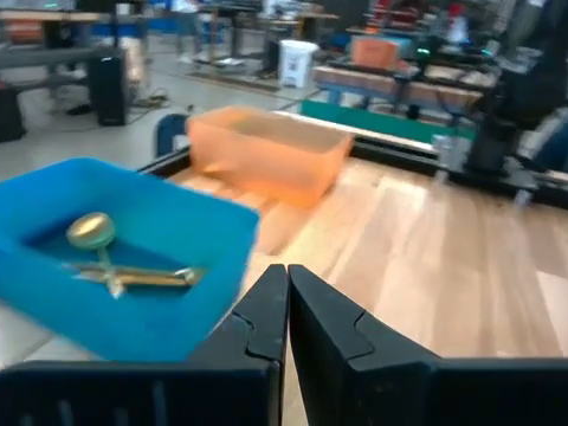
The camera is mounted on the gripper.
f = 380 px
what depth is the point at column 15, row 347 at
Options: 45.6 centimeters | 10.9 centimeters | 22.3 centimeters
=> 22.3 centimeters
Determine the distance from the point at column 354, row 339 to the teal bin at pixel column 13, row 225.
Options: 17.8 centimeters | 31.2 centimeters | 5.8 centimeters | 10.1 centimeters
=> 31.2 centimeters
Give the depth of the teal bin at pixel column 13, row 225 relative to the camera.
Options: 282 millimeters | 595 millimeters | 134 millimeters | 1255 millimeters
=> 282 millimeters
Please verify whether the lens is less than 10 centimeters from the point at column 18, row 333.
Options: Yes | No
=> No
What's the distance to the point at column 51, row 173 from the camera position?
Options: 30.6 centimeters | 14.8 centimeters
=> 30.6 centimeters
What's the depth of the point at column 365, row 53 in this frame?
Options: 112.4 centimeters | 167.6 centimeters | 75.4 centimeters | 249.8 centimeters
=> 167.6 centimeters
